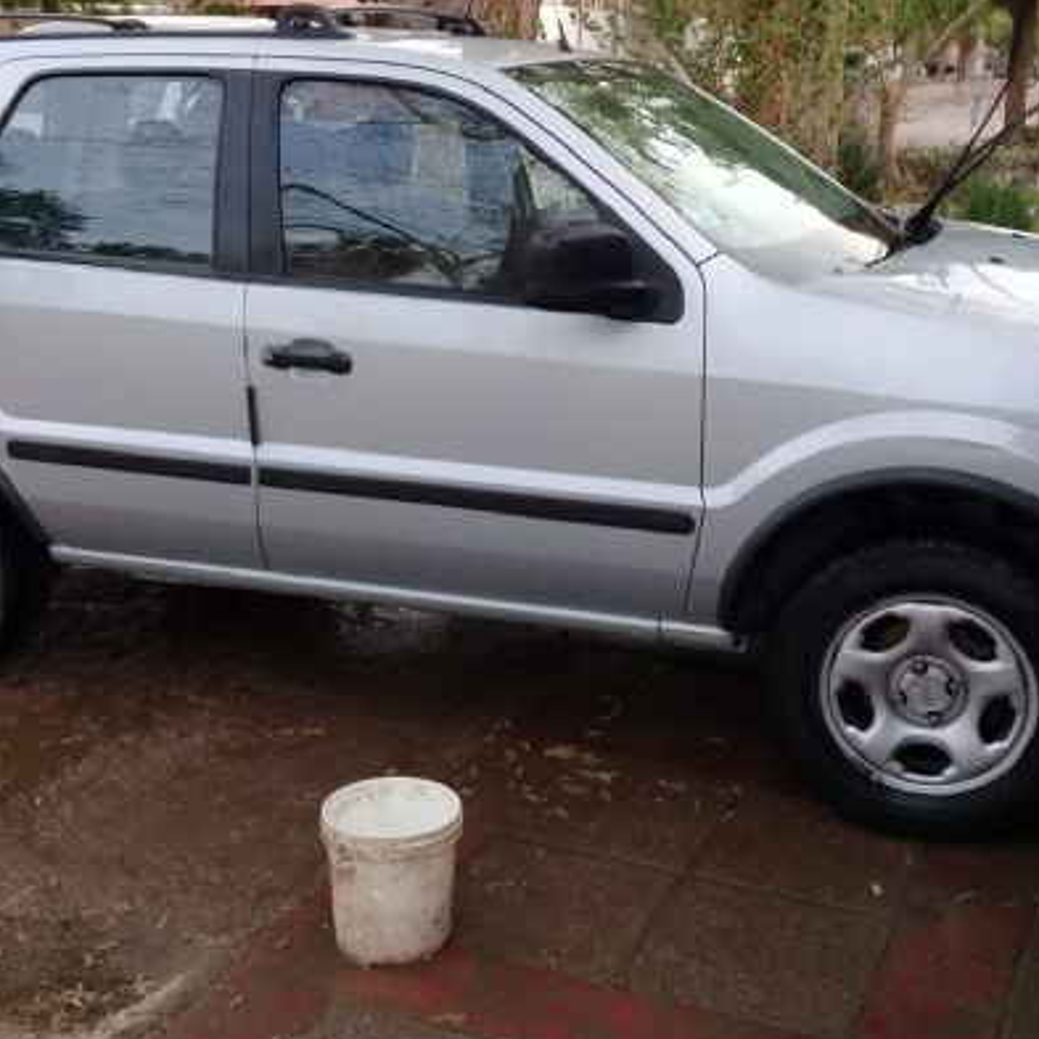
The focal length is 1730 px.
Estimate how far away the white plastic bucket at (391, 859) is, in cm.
346.1
